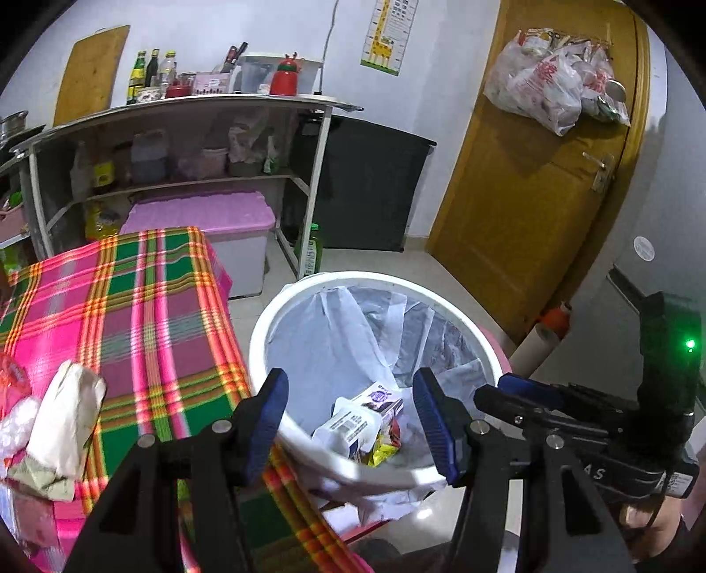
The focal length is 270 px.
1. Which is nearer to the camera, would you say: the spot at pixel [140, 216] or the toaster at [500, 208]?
not in the image
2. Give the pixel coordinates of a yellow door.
[552, 176]
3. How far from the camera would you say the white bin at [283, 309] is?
25.8 cm
